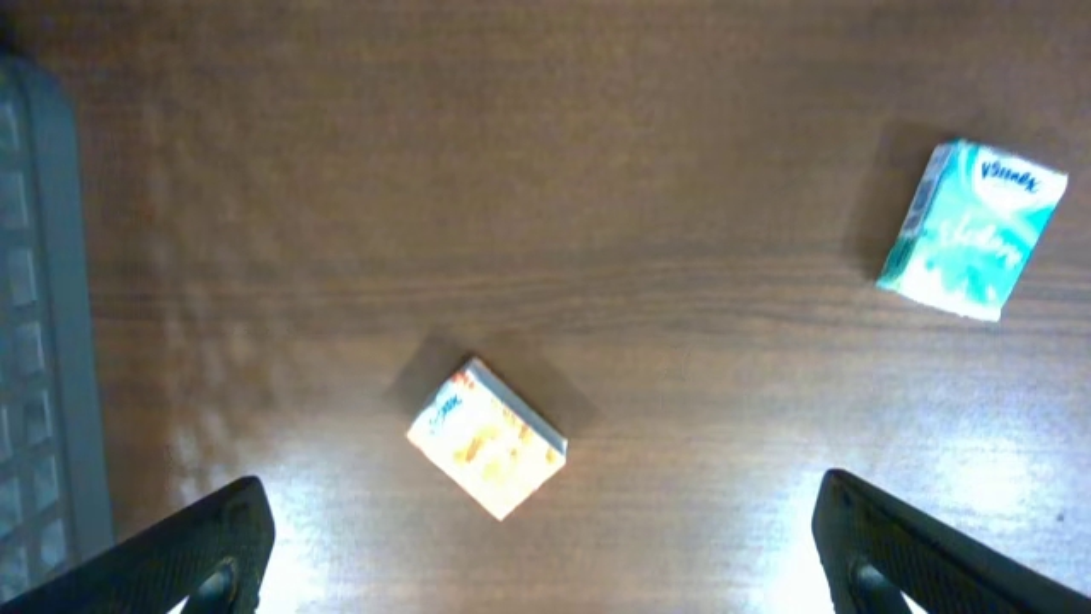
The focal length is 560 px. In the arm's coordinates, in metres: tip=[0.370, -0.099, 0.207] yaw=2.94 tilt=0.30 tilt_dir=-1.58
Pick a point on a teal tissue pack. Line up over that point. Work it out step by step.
Teal tissue pack: pixel (986, 196)
Spot straight below the gripper: (567, 307)
Error right in the image ≈ 0.197 m
Error up in the image ≈ 0.062 m
Image right, in the arm's axes = (cos(yaw), sin(yaw)) = (cos(2.94), sin(2.94)) = (-0.980, 0.200)
Image up, in the arm's axes = (-sin(yaw), cos(yaw)) = (-0.200, -0.980)
Move = error right · image right + error up · image up = 0.197 · (-0.980, 0.200) + 0.062 · (-0.200, -0.980) = (-0.205, -0.021) m
Goal = tip + move = (0.370, -0.099) + (-0.205, -0.021) = (0.165, -0.120) m
Length of the move = √((-0.205)² + (-0.021)²) = 0.206 m
Lined up already (within 0.02 m)? 0.206 ≥ 0.02, so no
